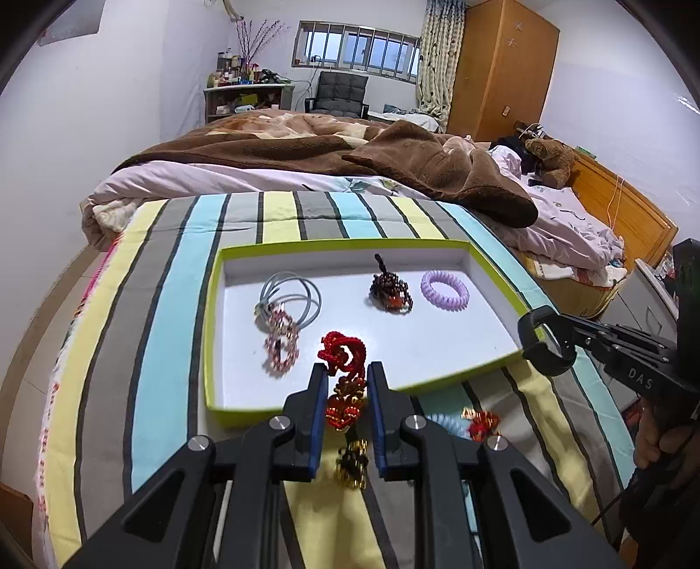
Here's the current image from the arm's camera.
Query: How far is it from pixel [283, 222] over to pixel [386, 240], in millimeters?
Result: 134 millimeters
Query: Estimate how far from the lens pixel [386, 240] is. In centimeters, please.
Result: 26.9 centimeters
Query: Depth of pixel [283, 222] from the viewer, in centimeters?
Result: 32.0 centimeters
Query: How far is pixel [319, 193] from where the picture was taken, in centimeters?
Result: 39.4 centimeters
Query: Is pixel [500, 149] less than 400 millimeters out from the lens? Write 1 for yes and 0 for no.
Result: 0
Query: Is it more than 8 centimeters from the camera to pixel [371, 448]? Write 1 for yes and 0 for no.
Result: 1
